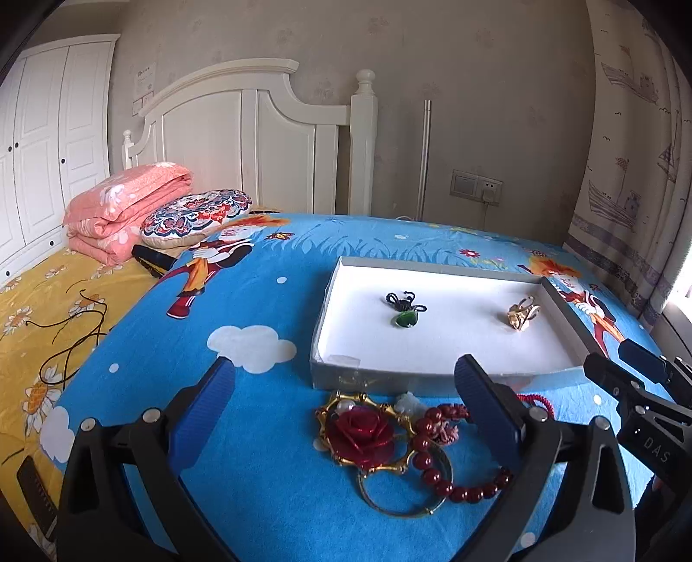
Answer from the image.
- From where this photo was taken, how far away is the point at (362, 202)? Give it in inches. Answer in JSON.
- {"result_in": 33.2}
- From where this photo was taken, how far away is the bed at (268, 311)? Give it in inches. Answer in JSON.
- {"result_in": 10.8}
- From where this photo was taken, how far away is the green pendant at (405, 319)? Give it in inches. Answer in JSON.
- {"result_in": 10.1}
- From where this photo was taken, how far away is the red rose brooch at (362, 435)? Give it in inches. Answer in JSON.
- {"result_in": 5.4}
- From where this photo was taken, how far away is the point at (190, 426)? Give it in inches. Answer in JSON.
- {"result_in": 2.6}
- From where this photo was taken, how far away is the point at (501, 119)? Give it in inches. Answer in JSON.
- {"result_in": 24.4}
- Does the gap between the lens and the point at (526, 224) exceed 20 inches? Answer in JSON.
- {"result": true}
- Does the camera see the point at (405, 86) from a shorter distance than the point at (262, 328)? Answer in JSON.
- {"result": false}
